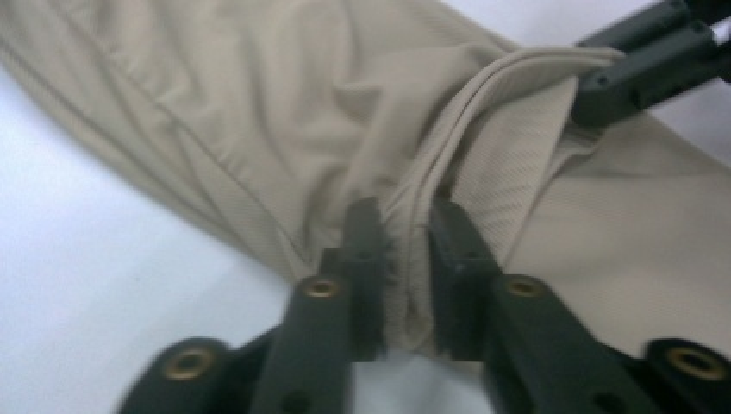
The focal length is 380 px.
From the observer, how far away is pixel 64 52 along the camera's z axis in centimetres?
15.1

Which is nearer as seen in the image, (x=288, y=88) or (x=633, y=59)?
(x=633, y=59)

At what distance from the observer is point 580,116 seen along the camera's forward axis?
121 millimetres

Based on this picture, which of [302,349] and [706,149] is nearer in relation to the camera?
[302,349]

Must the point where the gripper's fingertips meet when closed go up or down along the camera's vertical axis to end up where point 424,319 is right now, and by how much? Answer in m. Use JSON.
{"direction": "down", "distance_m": 0.021}

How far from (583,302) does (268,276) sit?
96mm

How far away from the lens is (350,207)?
0.344 ft

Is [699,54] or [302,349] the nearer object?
[302,349]

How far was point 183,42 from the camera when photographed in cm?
16.5

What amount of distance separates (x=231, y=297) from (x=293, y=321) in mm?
66

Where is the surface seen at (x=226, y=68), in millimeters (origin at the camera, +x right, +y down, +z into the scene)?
(-58, -58, 155)

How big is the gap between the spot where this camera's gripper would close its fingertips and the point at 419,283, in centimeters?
2.1

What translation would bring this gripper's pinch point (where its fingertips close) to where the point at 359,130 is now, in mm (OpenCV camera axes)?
(-12, -35, 22)

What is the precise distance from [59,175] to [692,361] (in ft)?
0.60

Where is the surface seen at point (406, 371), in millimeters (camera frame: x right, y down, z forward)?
(10, 42, 96)

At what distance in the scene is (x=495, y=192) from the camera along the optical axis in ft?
0.37

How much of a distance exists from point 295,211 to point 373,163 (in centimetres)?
2.9

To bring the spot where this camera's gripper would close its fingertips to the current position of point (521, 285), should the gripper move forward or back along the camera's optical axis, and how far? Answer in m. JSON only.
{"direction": "back", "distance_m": 0.044}

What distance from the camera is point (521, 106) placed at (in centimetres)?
11.8

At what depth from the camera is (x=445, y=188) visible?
0.12 metres

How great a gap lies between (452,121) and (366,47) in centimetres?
8.3

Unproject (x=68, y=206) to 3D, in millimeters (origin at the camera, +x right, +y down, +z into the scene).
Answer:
(-104, 0, 130)

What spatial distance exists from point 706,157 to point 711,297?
7.4 cm

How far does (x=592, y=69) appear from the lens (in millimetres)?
111

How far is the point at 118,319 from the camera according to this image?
0.373ft

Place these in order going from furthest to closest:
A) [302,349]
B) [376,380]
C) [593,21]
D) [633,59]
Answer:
[593,21] > [633,59] > [376,380] > [302,349]

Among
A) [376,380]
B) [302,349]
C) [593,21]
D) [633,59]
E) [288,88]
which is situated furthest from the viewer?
[593,21]
